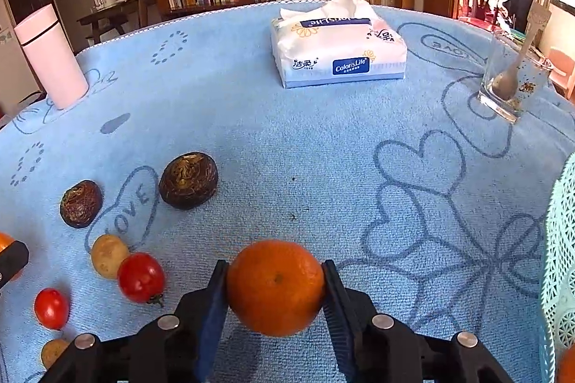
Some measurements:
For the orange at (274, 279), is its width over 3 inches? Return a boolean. False
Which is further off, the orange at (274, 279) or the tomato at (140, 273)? The tomato
